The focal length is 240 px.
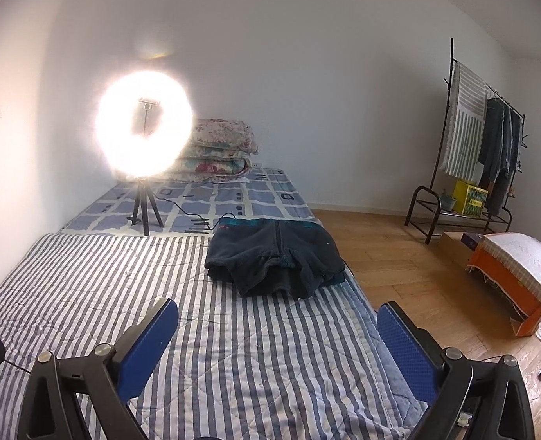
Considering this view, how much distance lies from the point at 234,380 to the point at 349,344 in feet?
0.713

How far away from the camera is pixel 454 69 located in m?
1.464

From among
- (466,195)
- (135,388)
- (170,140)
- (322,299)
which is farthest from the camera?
(466,195)

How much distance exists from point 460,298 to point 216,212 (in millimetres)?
1356

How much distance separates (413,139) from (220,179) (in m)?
1.806

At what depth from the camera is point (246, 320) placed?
43.3 cm

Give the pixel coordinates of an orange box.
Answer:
[520,282]

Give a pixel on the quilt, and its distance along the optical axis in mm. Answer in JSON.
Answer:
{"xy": [196, 329], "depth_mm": 393}

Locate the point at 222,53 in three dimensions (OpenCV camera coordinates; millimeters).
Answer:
(-357, -1226, 1449)

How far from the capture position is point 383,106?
1.752 meters

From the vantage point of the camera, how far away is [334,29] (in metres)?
1.441

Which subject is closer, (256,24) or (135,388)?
(135,388)

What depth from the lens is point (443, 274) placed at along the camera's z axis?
121.8cm

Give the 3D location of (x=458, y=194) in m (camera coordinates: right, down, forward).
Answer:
(1.887, -0.276, 1.898)

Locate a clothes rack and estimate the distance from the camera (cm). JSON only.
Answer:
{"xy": [447, 102], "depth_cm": 160.0}

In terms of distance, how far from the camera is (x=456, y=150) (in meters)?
1.719

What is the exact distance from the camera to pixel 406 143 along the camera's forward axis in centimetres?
191.4

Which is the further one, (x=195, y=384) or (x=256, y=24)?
(x=256, y=24)

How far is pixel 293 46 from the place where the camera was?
1.490 meters

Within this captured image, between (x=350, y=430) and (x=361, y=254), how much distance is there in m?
1.213
